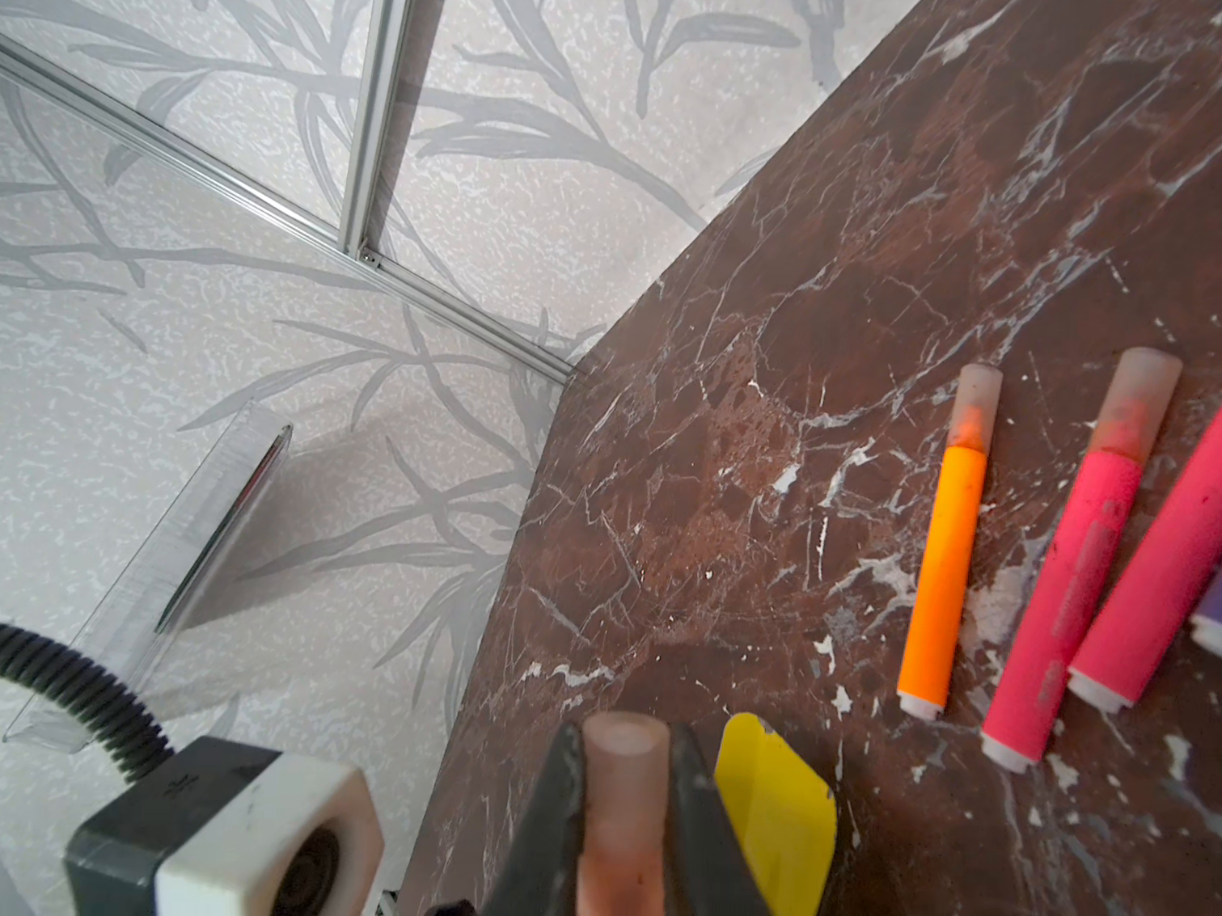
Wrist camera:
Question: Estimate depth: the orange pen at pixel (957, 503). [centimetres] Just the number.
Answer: 21.5

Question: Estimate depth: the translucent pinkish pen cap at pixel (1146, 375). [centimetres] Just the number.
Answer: 17.7

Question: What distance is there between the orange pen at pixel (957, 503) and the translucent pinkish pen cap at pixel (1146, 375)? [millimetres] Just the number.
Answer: 69

